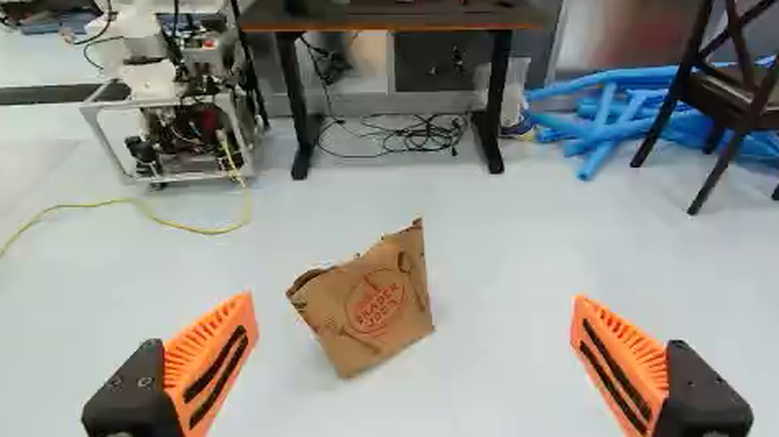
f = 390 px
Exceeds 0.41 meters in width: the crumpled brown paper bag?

no

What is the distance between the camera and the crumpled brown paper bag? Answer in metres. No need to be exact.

approx. 1.0 meters

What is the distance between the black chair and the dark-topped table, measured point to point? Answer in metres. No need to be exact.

approx. 1.1 meters

